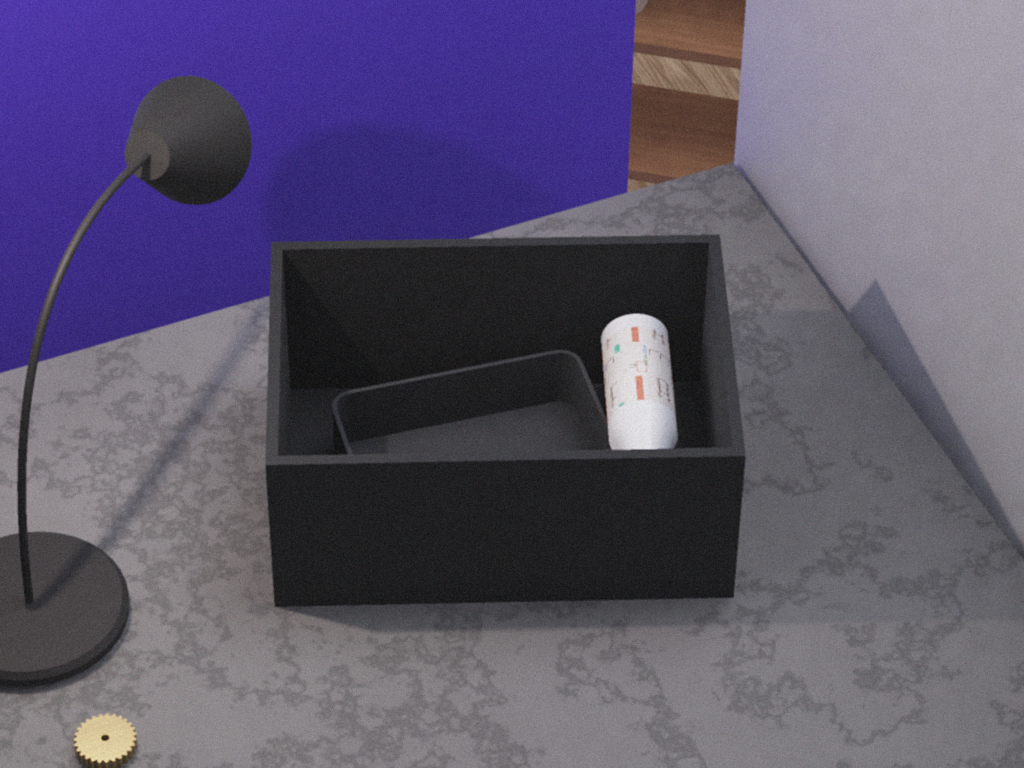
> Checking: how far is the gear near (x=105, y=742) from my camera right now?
2.59 metres.
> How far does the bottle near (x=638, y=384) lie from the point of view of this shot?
2.73 metres.
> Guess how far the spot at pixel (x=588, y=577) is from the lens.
2.69 metres.
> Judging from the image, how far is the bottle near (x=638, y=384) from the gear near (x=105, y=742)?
0.53 metres.
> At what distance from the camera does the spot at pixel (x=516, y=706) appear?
2.63 metres.
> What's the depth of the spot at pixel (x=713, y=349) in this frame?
2.75 metres.
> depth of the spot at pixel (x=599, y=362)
2.87 metres.
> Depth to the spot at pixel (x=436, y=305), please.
2.81 metres.
